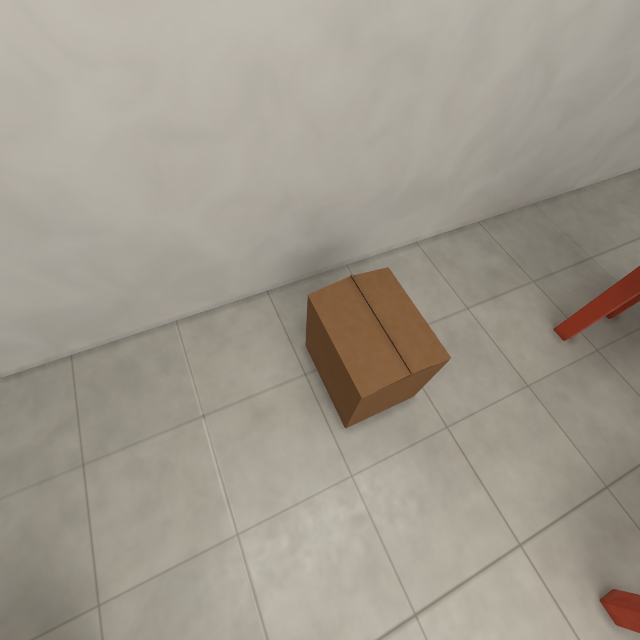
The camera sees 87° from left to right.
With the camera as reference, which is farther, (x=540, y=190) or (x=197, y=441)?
(x=540, y=190)

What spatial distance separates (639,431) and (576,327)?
657 mm

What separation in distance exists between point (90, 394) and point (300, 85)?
1849 mm

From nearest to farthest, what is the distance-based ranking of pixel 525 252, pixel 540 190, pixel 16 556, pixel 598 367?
pixel 16 556 → pixel 598 367 → pixel 525 252 → pixel 540 190

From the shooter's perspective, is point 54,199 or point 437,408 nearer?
point 54,199

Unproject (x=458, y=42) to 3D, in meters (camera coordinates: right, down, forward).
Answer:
(0.578, -1.158, 1.404)

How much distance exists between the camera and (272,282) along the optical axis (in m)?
2.216

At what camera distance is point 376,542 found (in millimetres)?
1580

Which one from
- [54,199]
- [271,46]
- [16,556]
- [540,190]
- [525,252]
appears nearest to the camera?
[271,46]

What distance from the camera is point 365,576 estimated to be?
1.513m

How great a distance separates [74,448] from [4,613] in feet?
2.111

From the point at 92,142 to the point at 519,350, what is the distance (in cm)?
241.1

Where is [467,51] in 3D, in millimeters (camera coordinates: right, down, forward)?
(638, -1161, 1455)

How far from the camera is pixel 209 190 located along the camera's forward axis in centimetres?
147.2

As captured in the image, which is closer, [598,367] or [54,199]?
[54,199]

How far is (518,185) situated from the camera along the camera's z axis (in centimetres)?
254.0

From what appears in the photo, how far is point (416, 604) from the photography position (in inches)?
58.00

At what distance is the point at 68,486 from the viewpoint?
63.84 inches

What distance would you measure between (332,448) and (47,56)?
1.836 meters

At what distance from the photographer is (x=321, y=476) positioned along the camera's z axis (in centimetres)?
170.9

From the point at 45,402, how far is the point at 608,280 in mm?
3747

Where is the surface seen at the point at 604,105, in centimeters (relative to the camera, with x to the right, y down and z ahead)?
(184.7, -139.2, 218.4)

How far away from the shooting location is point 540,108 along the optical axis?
1948 millimetres
